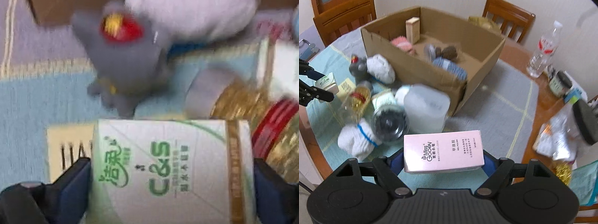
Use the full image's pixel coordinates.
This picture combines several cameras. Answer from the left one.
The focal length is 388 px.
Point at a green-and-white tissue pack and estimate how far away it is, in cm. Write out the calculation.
Location: (171, 174)
Endpoints: (92, 176), (253, 176)
Size in pixels = 253 − 92 = 161 px
Actual size ≈ 5.7 cm
Depth = focal length × actual size / size in pixels = 388 × 5.7 / 161 = 13.7 cm
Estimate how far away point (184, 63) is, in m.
0.27
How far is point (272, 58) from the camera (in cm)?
25.0
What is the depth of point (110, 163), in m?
0.13
